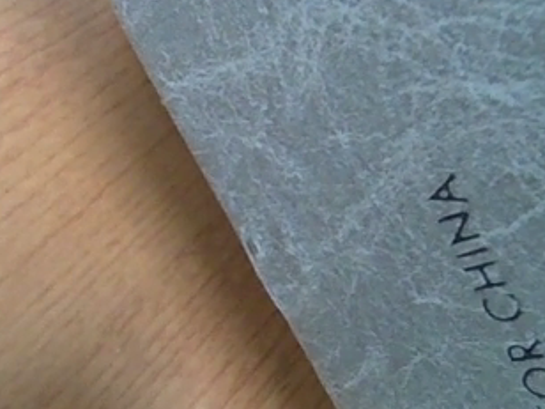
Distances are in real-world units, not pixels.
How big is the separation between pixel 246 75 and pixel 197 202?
0.037 meters

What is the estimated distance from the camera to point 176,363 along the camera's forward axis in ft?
0.371

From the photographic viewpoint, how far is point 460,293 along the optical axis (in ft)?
0.275

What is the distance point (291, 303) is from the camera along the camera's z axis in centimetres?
10.2

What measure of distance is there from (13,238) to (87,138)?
0.021 metres

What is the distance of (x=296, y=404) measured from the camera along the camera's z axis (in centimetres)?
12.6

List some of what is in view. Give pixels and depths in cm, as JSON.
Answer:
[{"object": "grey case lid", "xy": [508, 204], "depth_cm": 7.6}]

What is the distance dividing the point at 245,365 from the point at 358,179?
0.049 meters

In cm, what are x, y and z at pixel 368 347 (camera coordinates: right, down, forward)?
(1.3, 2.0, 9.6)

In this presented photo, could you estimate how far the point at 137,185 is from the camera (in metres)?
0.116

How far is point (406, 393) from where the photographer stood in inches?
3.77

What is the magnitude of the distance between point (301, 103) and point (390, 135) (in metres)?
0.012

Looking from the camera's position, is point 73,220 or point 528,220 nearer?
point 528,220

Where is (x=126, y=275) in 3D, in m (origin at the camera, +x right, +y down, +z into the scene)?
(-0.024, 0.012, 0.111)

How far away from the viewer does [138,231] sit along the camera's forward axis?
0.375 feet

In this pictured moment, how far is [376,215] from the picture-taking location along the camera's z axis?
8.7cm

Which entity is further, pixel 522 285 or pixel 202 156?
pixel 202 156
